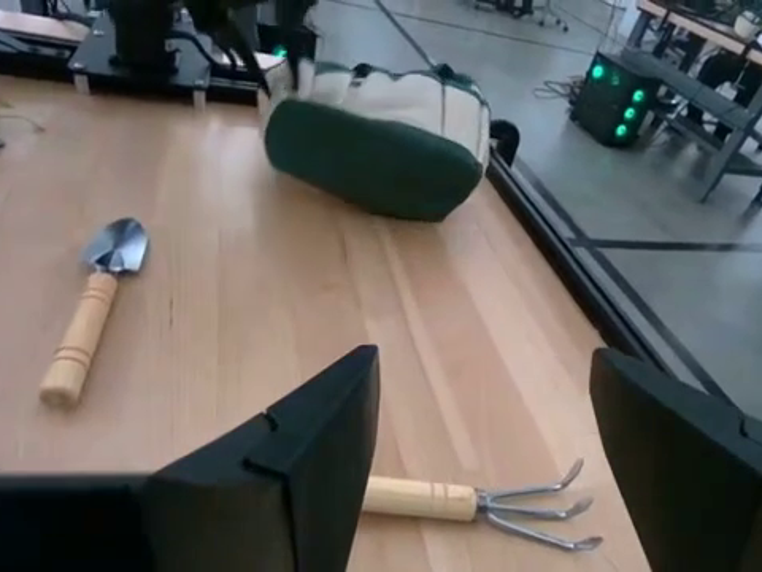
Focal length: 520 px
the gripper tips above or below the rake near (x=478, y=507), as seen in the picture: above
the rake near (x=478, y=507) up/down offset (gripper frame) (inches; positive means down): 5.9
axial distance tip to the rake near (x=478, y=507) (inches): 4.6
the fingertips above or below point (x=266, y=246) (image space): below
